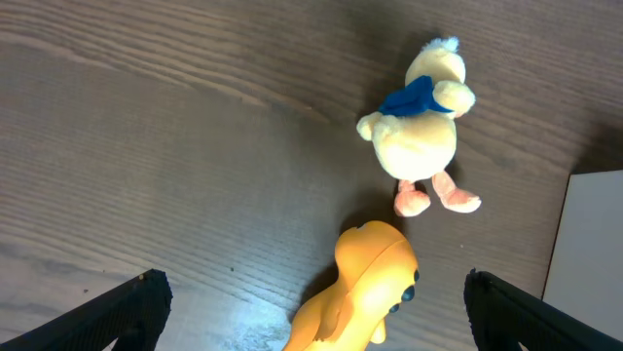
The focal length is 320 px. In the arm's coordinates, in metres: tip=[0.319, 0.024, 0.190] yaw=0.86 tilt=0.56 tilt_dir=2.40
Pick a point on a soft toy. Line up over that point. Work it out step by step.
Soft toy: at (410, 131)
Where the gripper would land: (309, 235)
Offset right in the picture ~ 0.077 m
Offset up in the picture ~ 0.084 m
Picture right, in the arm's axes = (cos(yaw), sin(yaw)) = (cos(0.86), sin(0.86)) = (0.652, 0.758)
Picture up, in the arm's axes = (-sin(yaw), cos(yaw)) = (-0.758, 0.652)
Move = offset right * picture right + offset up * picture up = 0.077 * (0.652, 0.758) + 0.084 * (-0.758, 0.652) = (-0.013, 0.113) m
Target = tip + move = (0.319, 0.024) + (-0.013, 0.113) = (0.306, 0.137) m
Length of the move = sqrt((-0.013)**2 + 0.113**2) = 0.114 m
Lined up to begin with (within 0.02 m)? 0.114 >= 0.02, so no
